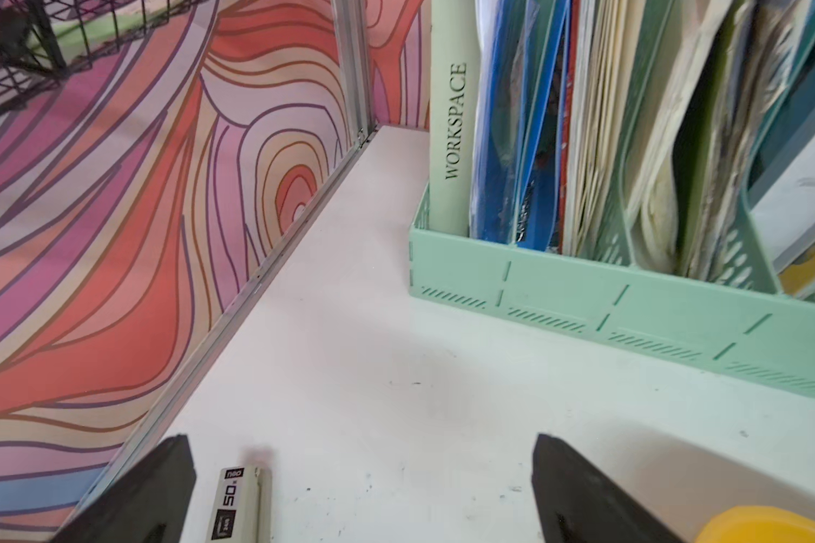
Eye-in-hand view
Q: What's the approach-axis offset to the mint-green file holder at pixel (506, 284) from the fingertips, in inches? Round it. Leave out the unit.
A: 8
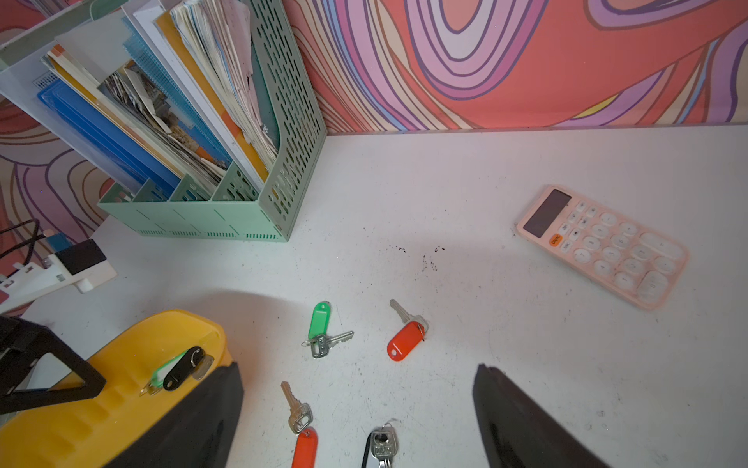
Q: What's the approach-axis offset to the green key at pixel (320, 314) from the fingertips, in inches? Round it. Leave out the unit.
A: 8
